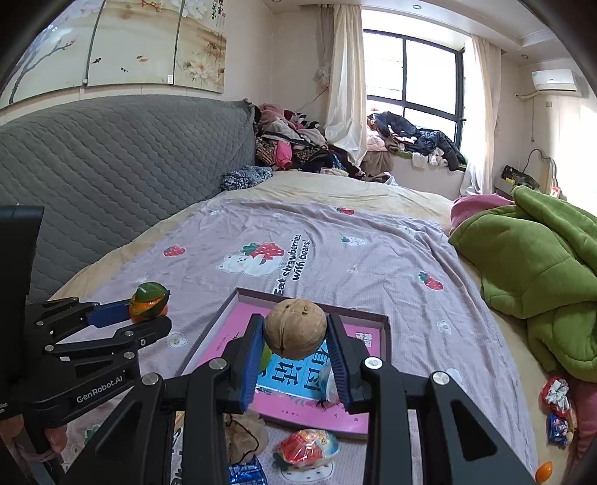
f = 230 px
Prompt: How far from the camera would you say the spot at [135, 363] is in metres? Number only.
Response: 0.096

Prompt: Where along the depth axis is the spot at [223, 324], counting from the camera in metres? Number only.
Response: 0.400

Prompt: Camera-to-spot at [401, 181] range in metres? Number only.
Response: 2.389

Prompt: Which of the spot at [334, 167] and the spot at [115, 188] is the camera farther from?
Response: spot at [334, 167]

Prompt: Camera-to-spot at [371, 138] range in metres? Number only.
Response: 2.177

